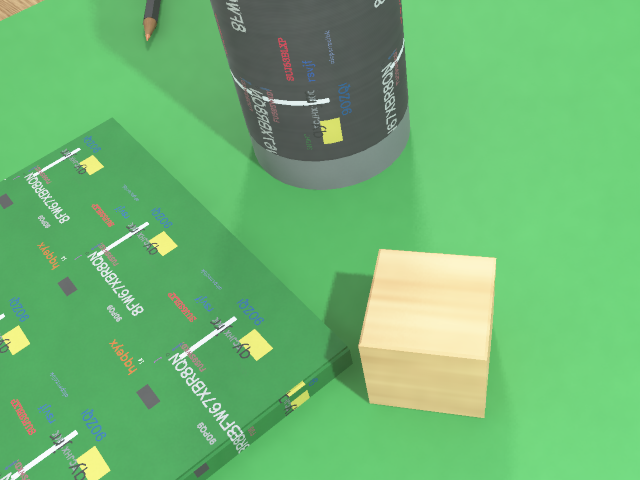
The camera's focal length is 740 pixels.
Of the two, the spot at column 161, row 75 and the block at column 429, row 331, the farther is the spot at column 161, row 75.
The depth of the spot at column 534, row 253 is 246 mm.
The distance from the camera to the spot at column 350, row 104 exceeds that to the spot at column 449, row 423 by 38 mm.
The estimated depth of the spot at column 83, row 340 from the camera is 239 mm.
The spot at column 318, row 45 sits 230 mm from the camera.
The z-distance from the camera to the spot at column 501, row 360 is 222 mm.
